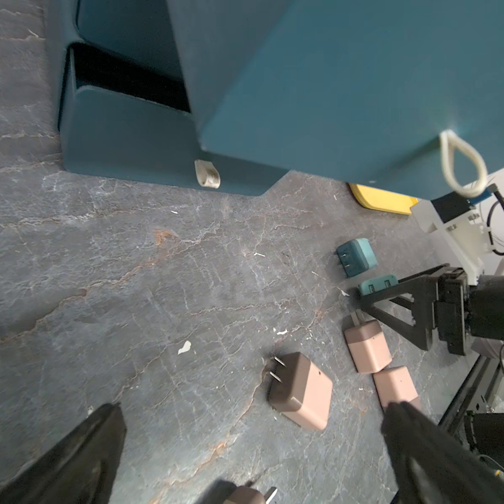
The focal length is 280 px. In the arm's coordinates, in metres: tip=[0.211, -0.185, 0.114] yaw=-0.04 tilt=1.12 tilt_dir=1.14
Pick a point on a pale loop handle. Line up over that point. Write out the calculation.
Pale loop handle: at (450, 140)
Going straight down, the gripper lands at: (142, 420)
Error right in the image ≈ 0.032 m
Error up in the image ≈ 0.079 m
Image right, in the arm's axes = (cos(yaw), sin(yaw)) = (cos(-0.04), sin(-0.04)) = (0.999, -0.040)
Image up, in the arm's axes = (-sin(yaw), cos(yaw)) = (0.040, 0.999)
Move = error right * image right + error up * image up = 0.032 * (0.999, -0.040) + 0.079 * (0.040, 0.999) = (0.035, 0.078) m
Target = tip + move = (0.211, -0.185) + (0.035, 0.078) = (0.246, -0.107) m
Distance to move = sqrt(0.035^2 + 0.078^2) = 0.085 m
Lined up already (within 0.02 m)? 0.085 >= 0.02, so no
